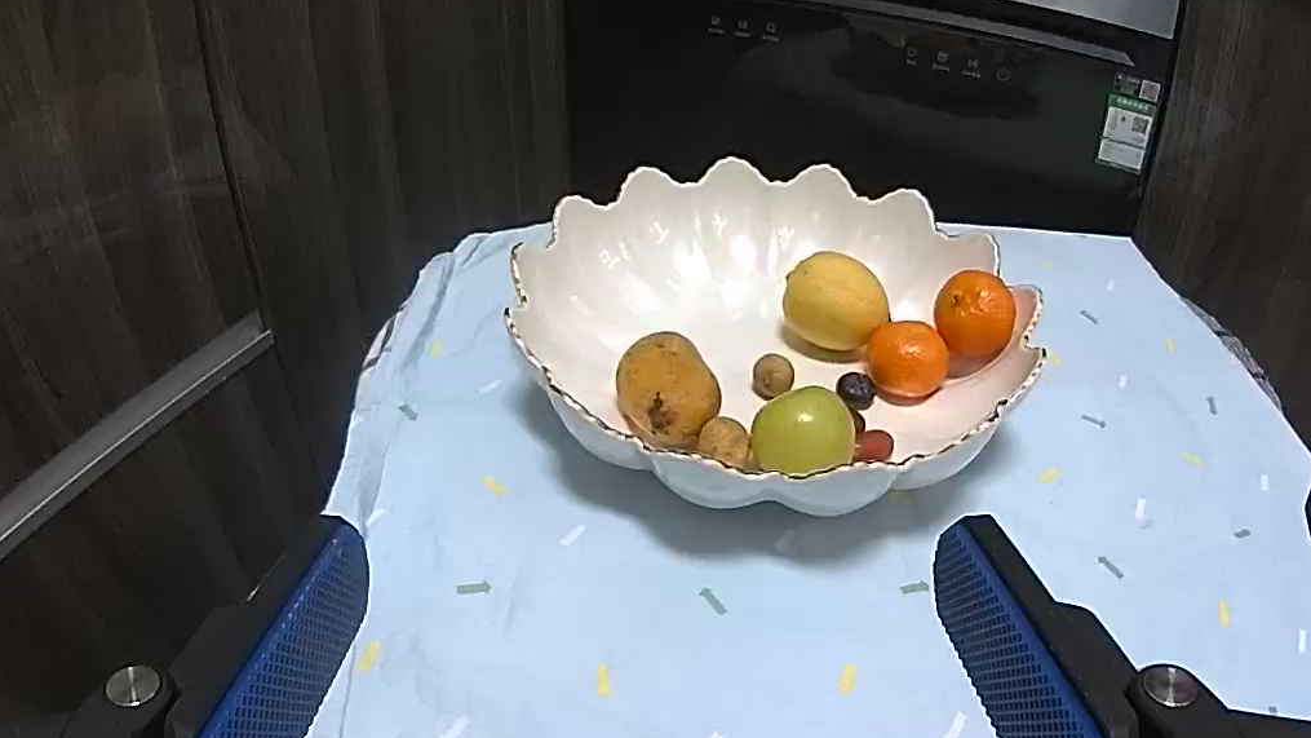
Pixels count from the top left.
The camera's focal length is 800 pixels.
The distance of the white scalloped bowl seen at (660, 256) from the built-in dishwasher seen at (866, 74) is about 31.2 centimetres.
The distance of the yellow lemon seen at (835, 301) from the green apple seen at (802, 431) is about 10.3 centimetres.
The distance of the brownish pear seen at (667, 389) from the light blue cloth seen at (660, 721) is about 15.3 centimetres.
The yellow lemon seen at (835, 301) is roughly 5.7 centimetres across.
Along the camera's viewing axis, the built-in dishwasher seen at (866, 74) is 66.7 centimetres out.
The light blue cloth seen at (660, 721) sits 26.6 centimetres from the camera.
